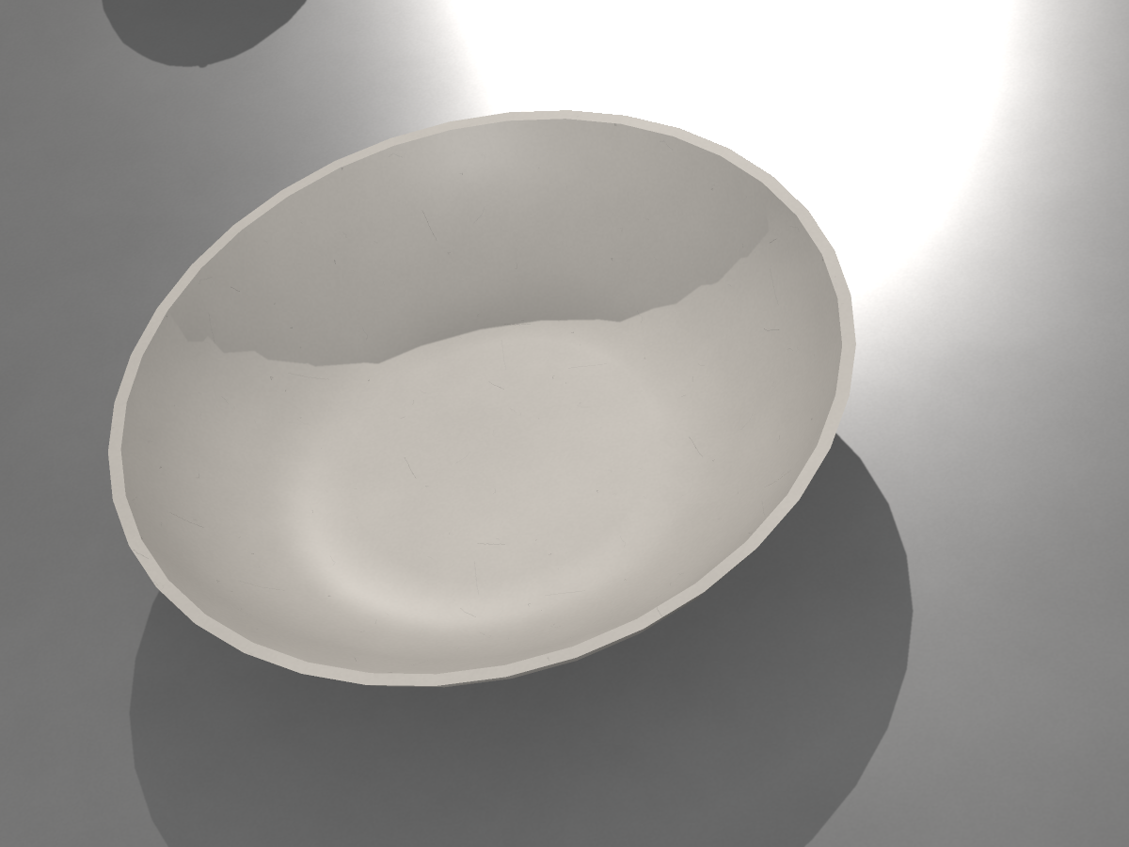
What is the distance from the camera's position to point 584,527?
2.096ft

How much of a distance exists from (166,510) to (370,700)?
6.4cm

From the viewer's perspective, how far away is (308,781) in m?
0.61

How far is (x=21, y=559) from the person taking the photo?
0.67m

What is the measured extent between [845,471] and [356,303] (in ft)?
0.42

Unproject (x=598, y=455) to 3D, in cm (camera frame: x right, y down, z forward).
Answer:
(0.8, 0.7, 65.2)

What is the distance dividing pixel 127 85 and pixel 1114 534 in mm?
310

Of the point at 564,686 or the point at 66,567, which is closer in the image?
the point at 564,686

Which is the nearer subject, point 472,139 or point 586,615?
point 586,615

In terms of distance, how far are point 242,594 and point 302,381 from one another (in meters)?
0.07

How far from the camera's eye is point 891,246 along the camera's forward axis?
0.68 meters

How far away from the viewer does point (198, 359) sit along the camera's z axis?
67.2 centimetres

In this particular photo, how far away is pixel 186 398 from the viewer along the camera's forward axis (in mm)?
666

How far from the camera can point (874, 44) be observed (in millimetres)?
730

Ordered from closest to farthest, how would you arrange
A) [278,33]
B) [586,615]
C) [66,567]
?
[586,615] < [66,567] < [278,33]

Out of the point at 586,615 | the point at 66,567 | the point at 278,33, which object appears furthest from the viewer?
the point at 278,33

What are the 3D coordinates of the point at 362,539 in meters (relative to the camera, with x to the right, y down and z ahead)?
(-0.046, 0.026, 0.650)

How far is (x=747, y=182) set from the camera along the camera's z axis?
0.66 metres

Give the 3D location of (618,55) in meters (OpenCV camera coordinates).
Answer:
(0.014, -0.095, 0.747)

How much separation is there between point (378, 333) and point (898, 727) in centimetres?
17.1

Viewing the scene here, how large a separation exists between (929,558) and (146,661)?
17.6 cm

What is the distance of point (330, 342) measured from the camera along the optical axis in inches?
27.02

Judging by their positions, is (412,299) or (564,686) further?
(412,299)
